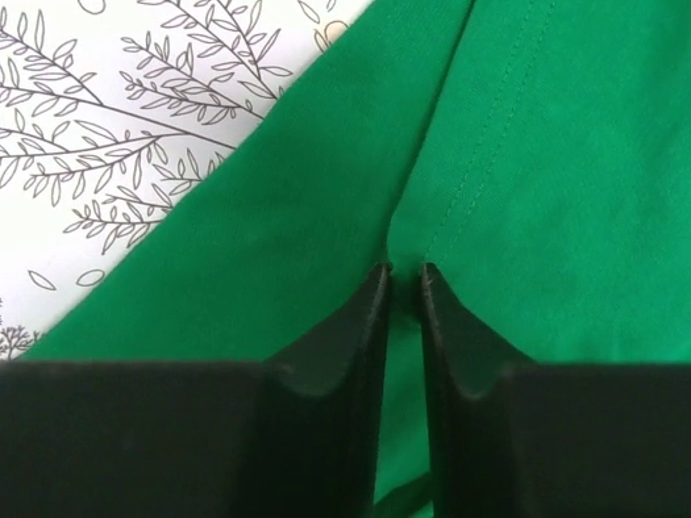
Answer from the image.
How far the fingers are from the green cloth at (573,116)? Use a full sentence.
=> Measured at the fingertips, my distance to the green cloth is 7 cm.
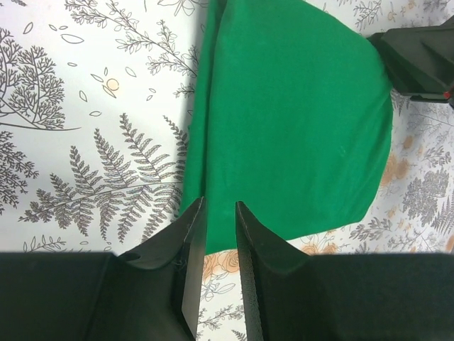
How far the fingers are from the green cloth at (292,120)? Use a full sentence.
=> Measured at the fingertips, my distance to the green cloth is 13 cm.
